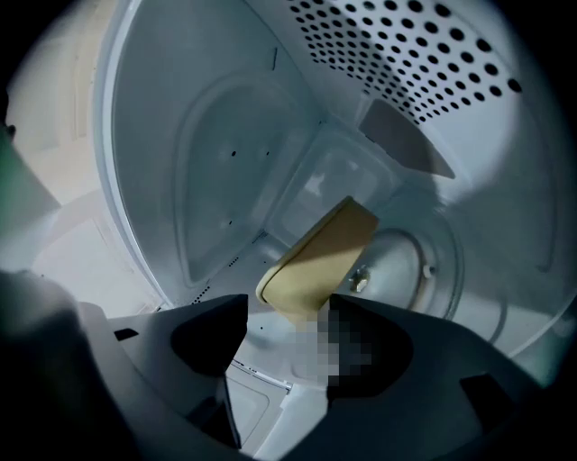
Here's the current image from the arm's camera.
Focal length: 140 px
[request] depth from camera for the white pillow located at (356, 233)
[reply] I can't see the white pillow here.
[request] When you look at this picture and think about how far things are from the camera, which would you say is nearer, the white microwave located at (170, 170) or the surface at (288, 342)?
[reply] The white microwave located at (170, 170)
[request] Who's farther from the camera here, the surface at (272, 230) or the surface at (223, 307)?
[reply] The surface at (272, 230)
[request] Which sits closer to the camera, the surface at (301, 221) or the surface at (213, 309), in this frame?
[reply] The surface at (213, 309)
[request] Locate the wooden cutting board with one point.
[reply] This photo doesn't show any wooden cutting board.
